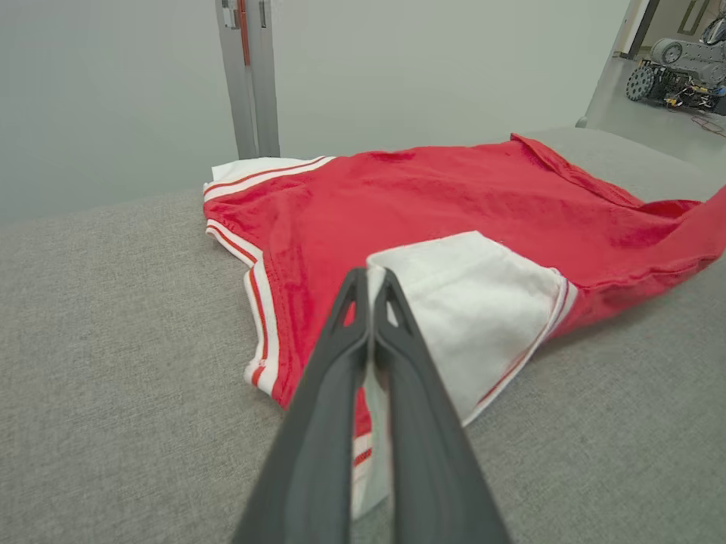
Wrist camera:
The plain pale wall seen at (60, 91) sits 485 millimetres from the camera.
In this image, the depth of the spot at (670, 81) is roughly 2157 millimetres.
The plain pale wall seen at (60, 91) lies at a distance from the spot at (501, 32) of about 831 millimetres.
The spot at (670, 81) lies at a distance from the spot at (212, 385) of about 3016 millimetres.
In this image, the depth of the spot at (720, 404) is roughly 221 millimetres.
